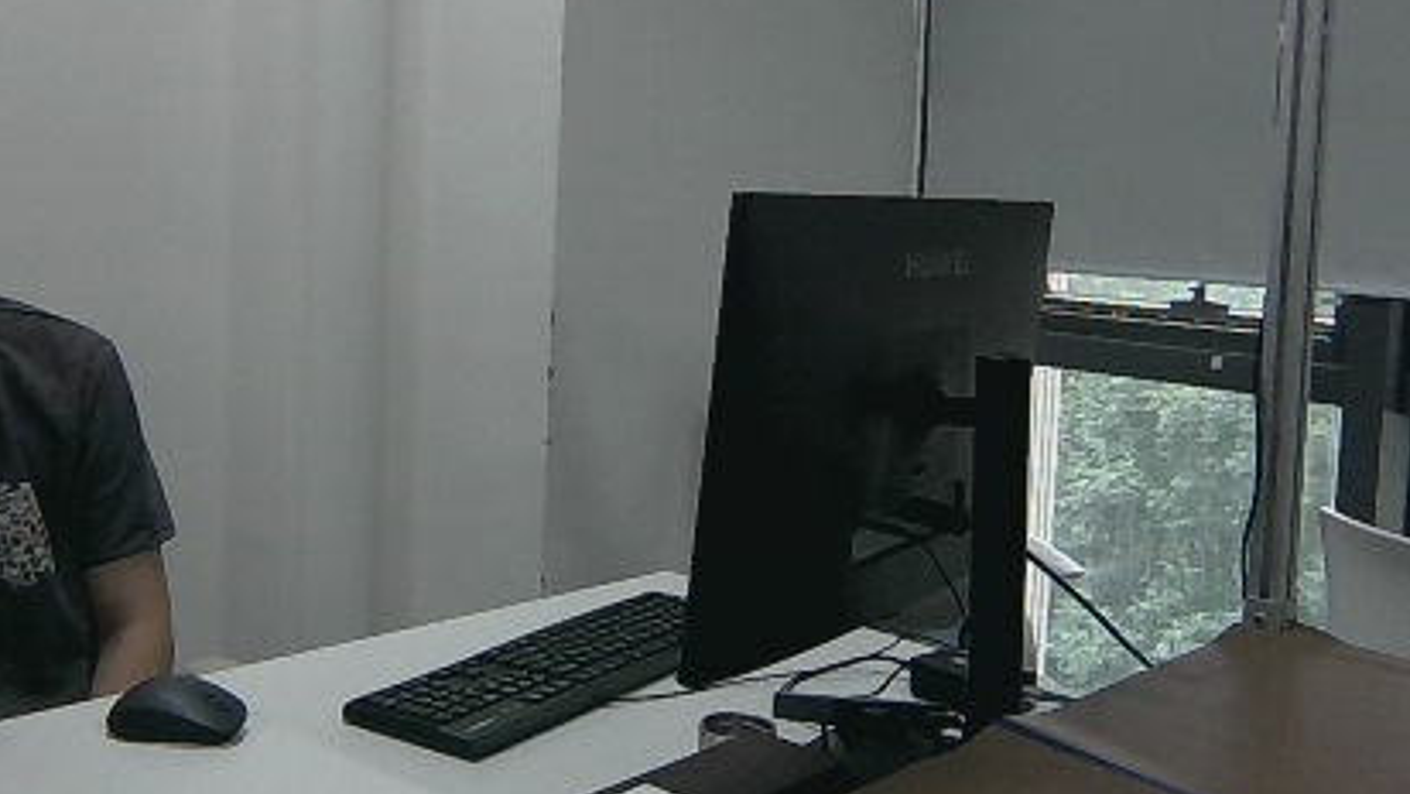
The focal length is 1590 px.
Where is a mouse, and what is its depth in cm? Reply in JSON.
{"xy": [172, 706], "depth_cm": 122.2}
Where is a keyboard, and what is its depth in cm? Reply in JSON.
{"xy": [491, 699], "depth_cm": 129.3}
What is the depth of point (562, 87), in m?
2.343
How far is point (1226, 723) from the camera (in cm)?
106.3
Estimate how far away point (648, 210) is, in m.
2.509
